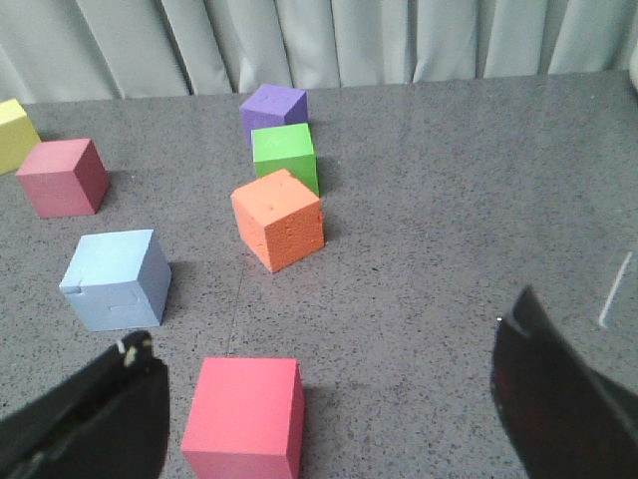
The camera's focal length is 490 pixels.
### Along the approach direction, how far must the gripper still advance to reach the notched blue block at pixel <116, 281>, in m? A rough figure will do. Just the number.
0.25

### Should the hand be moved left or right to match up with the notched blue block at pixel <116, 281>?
left

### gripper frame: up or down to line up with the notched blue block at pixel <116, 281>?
down

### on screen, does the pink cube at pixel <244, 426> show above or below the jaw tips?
below

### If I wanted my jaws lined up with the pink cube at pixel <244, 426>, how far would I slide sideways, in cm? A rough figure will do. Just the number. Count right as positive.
-5

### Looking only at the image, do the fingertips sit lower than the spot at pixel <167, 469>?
no

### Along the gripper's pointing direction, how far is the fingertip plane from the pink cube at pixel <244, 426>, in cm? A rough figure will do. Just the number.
13

